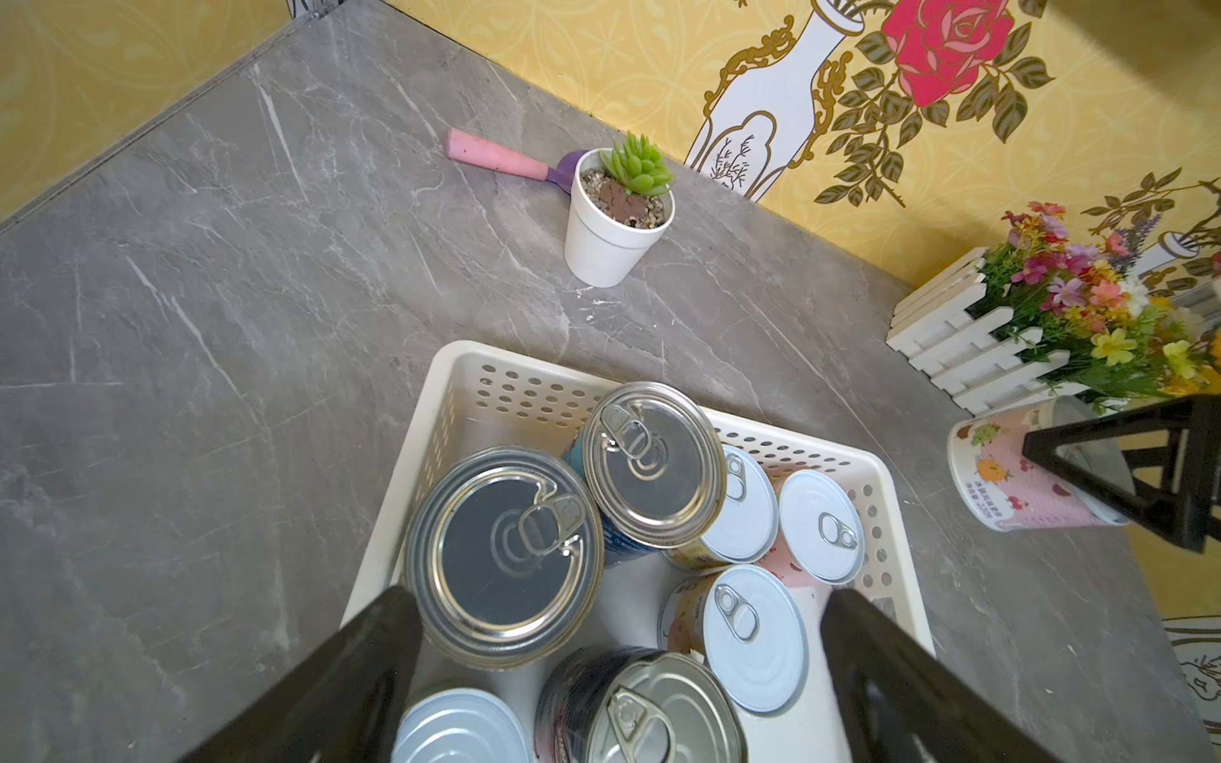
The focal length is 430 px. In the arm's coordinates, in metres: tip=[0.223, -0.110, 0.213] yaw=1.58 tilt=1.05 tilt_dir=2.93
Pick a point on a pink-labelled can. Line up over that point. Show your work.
Pink-labelled can: at (1003, 472)
Where the gripper would land: (527, 624)
Offset right in the image ≈ 0.292 m
Offset up in the image ≈ 0.081 m
Image right, in the arm's axes = (cos(yaw), sin(yaw)) = (cos(1.58), sin(1.58)) = (-0.009, 1.000)
Image up, in the arm's axes = (-sin(yaw), cos(yaw)) = (-1.000, -0.009)
Move = offset right × image right + offset up × image up = 0.292 × (-0.009, 1.000) + 0.081 × (-1.000, -0.009) = (-0.084, 0.291) m
Goal = tip + move = (0.223, -0.110) + (-0.084, 0.291) = (0.139, 0.181) m
Distance to move = √((-0.084)² + 0.291²) = 0.303 m
Lined up before moving (within 0.02 m)? 0.303 ≥ 0.02, so no
